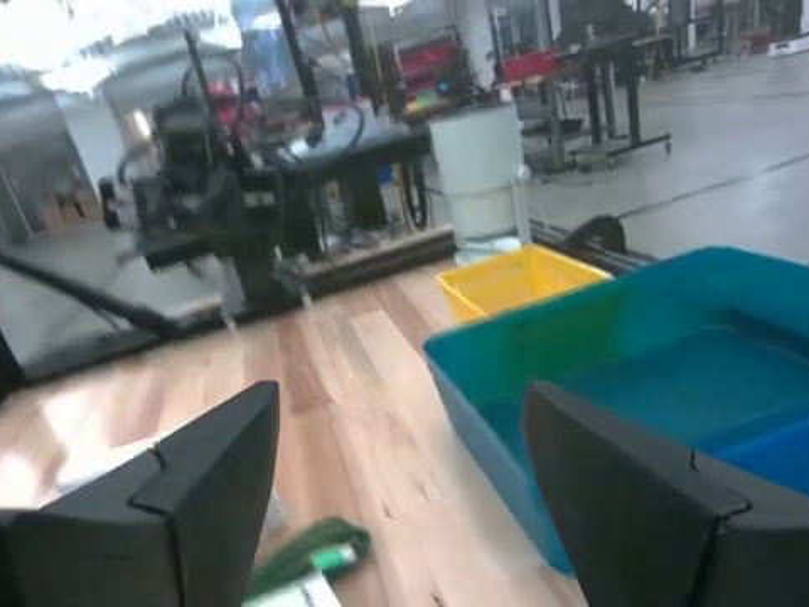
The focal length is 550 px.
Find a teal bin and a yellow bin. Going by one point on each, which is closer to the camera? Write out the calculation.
Teal bin: pixel (703, 344), depth: about 42.2 cm
Yellow bin: pixel (530, 275), depth: about 56.6 cm
Compare the depths: 42.2 < 56.6
Closer: teal bin
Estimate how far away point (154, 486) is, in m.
0.063
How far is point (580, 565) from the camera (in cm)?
8.5
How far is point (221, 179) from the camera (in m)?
0.552
